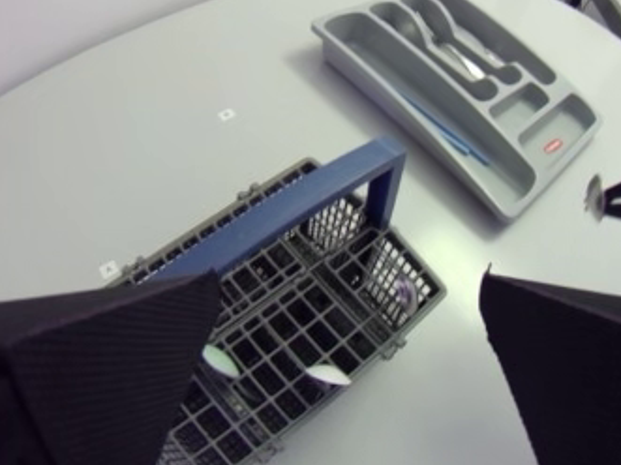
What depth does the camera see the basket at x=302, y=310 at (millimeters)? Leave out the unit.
278

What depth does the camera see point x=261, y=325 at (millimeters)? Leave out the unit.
264

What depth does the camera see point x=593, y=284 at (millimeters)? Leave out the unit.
413

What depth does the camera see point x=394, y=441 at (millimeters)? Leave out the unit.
337

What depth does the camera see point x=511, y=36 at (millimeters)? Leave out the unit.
556

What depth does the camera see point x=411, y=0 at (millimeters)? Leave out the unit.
581

